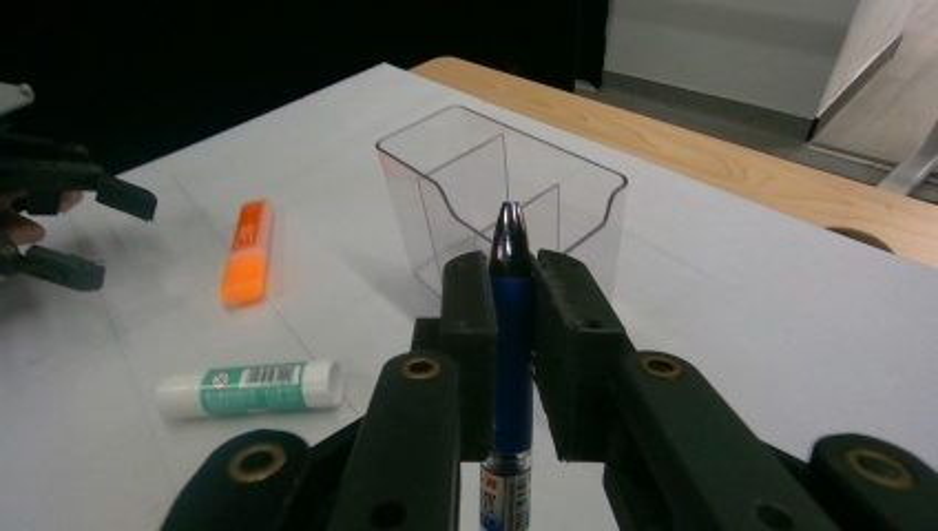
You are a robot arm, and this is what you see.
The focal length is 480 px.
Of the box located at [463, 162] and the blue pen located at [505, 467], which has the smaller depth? The blue pen
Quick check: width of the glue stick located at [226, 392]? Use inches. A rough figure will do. ~1in
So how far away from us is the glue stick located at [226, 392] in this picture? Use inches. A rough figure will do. ~10in
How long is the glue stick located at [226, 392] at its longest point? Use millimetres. ~99mm
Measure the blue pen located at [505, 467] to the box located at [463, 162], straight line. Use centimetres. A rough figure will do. ~19cm
